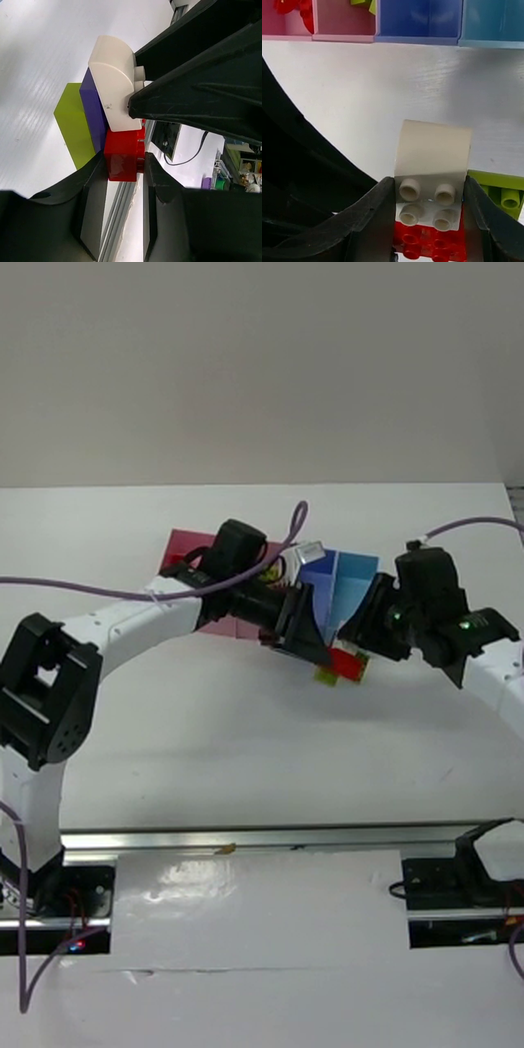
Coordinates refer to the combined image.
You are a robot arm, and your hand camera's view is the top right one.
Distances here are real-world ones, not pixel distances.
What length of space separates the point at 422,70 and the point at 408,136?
194 mm

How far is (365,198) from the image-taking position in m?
0.116

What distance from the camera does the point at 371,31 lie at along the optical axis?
349 millimetres

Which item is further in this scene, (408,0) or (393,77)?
(393,77)

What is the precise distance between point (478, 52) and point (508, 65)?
0.099ft

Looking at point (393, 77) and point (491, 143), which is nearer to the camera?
point (491, 143)

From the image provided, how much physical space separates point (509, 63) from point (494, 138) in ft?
0.225

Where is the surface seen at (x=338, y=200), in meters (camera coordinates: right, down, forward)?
(-0.032, 0.041, 0.194)

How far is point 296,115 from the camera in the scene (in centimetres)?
17.9

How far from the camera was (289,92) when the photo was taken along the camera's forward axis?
467 mm

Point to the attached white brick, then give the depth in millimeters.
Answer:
(432, 154), 134 millimeters

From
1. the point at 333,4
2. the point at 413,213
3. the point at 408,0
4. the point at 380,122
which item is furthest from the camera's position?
the point at 380,122

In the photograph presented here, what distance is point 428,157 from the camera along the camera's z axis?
0.134m

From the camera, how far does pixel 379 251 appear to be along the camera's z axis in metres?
0.107

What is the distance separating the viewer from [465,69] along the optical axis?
29.0 centimetres

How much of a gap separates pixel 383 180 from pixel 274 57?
0.391 m

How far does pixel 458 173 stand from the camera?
0.132 m

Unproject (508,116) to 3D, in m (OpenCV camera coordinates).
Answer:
(0.102, -0.013, 0.271)
